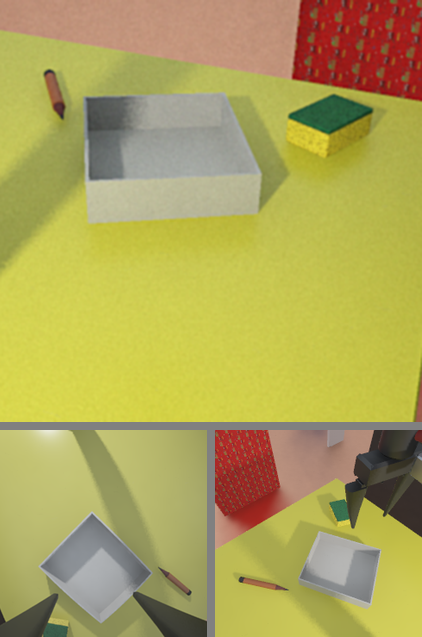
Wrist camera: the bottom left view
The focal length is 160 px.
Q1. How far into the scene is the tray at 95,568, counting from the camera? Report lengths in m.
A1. I'd say 0.369 metres.

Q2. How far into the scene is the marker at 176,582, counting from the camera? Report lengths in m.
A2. I'd say 0.382 metres.

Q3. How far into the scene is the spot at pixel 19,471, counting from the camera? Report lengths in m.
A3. I'd say 0.355 metres.

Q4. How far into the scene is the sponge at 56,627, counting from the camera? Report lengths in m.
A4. I'd say 0.320 metres.

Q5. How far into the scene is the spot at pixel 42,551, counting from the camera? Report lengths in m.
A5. I'd say 0.357 metres.

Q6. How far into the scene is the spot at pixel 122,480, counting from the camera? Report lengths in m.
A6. I'd say 0.388 metres.

